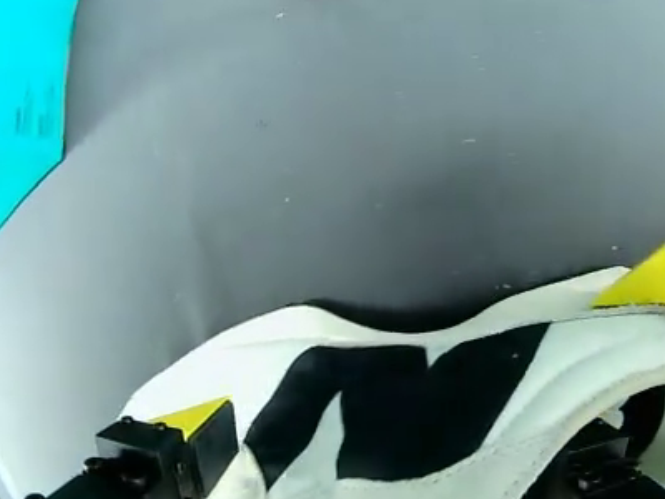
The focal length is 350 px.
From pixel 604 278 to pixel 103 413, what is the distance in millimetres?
325

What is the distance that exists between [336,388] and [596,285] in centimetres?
12.3

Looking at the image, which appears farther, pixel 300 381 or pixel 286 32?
pixel 286 32

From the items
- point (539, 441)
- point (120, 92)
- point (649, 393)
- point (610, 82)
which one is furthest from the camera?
point (120, 92)

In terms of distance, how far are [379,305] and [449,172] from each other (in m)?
0.066

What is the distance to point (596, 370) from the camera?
0.067 m

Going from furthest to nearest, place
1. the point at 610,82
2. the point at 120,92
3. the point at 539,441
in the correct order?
the point at 120,92, the point at 610,82, the point at 539,441

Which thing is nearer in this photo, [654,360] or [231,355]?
[654,360]

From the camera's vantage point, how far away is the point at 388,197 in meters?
0.150

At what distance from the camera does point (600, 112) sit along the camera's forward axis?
4.91 inches

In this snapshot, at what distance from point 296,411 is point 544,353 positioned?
2.93 inches

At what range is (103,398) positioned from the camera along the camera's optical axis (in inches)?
7.85

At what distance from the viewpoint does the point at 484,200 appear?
0.463 feet

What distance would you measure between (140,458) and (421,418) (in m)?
0.070

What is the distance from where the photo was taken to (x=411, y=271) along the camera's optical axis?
0.149 meters

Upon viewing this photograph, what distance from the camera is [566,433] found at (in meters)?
0.057

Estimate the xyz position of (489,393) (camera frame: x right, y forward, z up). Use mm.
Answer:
(39, 76, -36)

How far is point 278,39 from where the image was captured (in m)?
0.160

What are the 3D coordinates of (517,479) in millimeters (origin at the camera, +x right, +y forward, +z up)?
(38, 55, -48)

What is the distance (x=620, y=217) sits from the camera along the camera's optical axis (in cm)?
12.5

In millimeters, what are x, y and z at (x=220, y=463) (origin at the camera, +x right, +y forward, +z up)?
(-33, 83, -60)

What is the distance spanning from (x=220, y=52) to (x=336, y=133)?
0.089 metres

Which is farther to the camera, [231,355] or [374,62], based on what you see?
[374,62]
